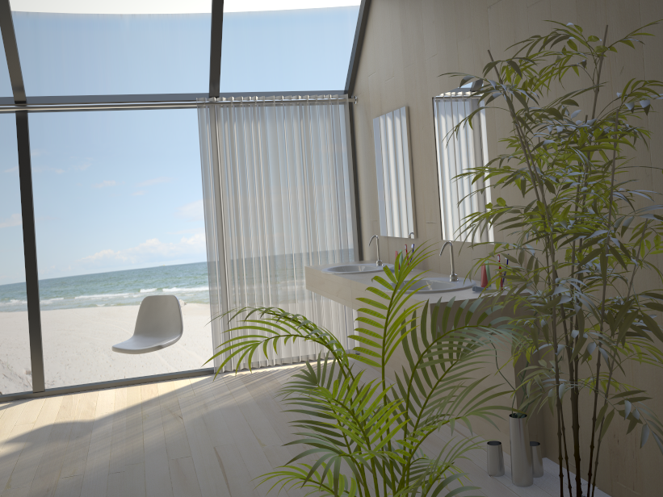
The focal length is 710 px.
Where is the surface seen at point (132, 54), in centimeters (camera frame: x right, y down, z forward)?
(-426, -414, 1507)

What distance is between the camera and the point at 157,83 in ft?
49.9

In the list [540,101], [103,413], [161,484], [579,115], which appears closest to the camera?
[579,115]

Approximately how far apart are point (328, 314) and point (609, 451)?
2.99 meters

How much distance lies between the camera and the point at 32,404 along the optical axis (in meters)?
5.06

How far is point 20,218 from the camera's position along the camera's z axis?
14534mm

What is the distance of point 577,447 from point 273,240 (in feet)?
11.7

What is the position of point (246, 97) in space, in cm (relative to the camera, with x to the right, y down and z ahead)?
(-65, -116, 543)

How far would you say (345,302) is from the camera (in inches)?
178

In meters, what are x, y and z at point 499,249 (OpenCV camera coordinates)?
(0.85, 0.01, 3.63)

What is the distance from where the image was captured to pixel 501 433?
3522mm

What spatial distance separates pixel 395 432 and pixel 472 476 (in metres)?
1.53

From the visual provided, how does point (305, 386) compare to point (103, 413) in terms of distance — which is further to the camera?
point (103, 413)

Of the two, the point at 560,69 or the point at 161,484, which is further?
the point at 161,484

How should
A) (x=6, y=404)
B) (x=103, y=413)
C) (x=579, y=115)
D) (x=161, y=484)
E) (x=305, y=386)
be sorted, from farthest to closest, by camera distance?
(x=6, y=404) → (x=103, y=413) → (x=161, y=484) → (x=579, y=115) → (x=305, y=386)

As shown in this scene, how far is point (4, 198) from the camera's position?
14385 millimetres

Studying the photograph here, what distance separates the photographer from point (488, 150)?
11.9ft

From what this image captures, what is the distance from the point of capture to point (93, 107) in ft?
16.8

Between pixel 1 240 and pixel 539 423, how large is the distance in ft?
43.9

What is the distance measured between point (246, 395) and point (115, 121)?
454 inches

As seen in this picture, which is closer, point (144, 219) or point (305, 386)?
point (305, 386)

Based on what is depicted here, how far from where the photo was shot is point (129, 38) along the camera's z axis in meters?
15.0

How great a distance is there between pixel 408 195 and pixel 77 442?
2.47 metres
